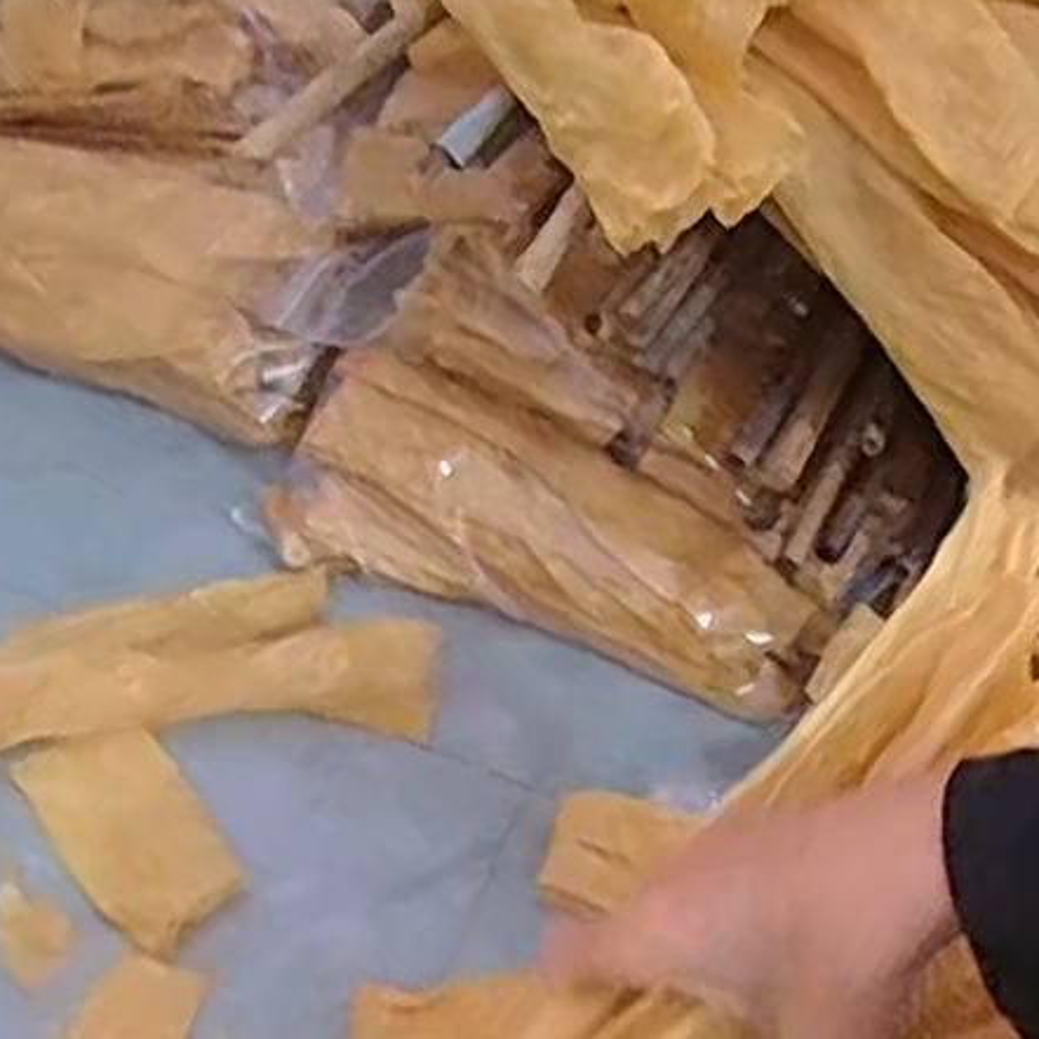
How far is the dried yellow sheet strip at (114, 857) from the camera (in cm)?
81.2
